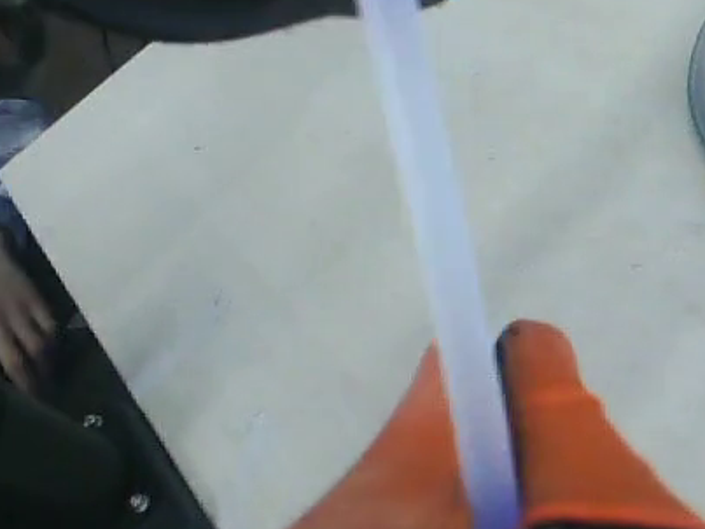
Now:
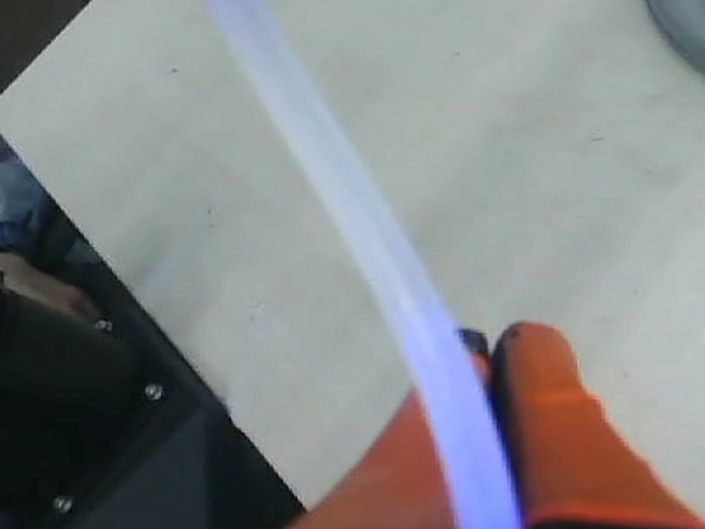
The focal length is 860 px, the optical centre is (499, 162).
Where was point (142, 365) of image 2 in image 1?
[129, 472]
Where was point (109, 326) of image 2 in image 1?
[99, 421]
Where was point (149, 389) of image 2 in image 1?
[134, 500]
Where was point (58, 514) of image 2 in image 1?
out of view
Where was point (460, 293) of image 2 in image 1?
hidden
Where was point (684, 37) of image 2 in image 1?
out of view
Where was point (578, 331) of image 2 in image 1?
hidden
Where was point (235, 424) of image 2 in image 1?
out of view
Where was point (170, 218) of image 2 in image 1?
[176, 305]
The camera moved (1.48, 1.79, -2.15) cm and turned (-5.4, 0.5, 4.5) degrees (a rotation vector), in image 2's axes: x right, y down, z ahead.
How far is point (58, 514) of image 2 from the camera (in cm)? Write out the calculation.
In image 1: out of view, so can't triangulate
Depth ≈ 45.4 cm
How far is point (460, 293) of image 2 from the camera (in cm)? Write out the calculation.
In image 1: hidden, so can't triangulate
Depth ≈ 43.9 cm
